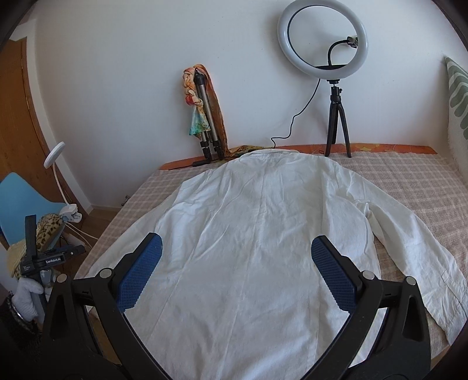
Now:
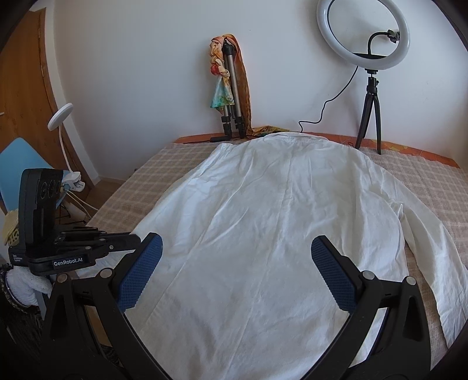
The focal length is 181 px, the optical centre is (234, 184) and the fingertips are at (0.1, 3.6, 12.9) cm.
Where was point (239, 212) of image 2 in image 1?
[221, 229]
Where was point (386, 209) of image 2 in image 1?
[352, 210]
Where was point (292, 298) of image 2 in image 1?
[270, 295]
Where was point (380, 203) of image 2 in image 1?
[346, 205]
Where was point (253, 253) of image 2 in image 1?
[235, 262]
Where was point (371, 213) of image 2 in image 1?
[337, 215]
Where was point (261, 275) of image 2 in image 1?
[243, 279]
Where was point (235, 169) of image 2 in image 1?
[216, 191]
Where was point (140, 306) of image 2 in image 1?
[148, 315]
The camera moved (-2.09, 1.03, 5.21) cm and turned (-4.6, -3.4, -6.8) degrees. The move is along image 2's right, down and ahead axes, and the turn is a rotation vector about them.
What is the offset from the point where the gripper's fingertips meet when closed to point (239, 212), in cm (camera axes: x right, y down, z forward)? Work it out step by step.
In image 1: (221, 229)
Lens distortion: too large to triangulate
Estimated depth ≈ 29.1 cm
Right of the camera = (x - centre x) × depth / focal length = (239 - 234) × 29.1 / 181 = 0.8 cm
Down from the camera = (y - centre y) × depth / focal length = (212 - 184) × 29.1 / 181 = 4.5 cm
From the fingertips = (right, down, depth) - fingertips = (0.8, 4.5, 29.1) - (0.1, 3.6, 12.9) = (0.7, 0.9, 16.2) cm
Would the fingertips close on that exact spot? no
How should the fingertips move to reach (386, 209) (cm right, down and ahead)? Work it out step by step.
In image 1: (352, 210)
Lens distortion: too large to triangulate
Estimated depth ≈ 20.4 cm
Right of the camera ≈ 23.4 cm
Down from the camera ≈ 3.9 cm
From the fingertips = (right, down, depth) - fingertips = (23.4, 3.9, 20.4) - (0.1, 3.6, 12.9) = (23.3, 0.3, 7.5) cm
Would the fingertips close on that exact spot? no
